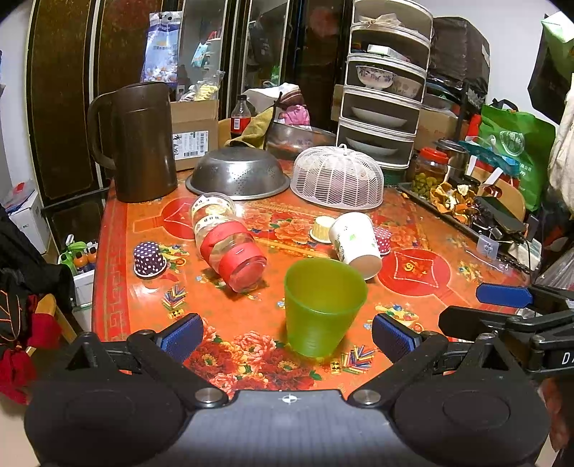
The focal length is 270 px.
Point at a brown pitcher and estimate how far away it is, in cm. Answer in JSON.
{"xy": [138, 144], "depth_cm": 46.0}
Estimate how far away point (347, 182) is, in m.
0.519
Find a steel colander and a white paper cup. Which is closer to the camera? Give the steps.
Steel colander: at (239, 172), depth: about 55.0 cm
White paper cup: at (355, 243), depth: about 34.7 cm
Compare the depths: 34.7 < 55.0
Answer: white paper cup
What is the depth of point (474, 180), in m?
0.613
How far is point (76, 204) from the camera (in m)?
0.926
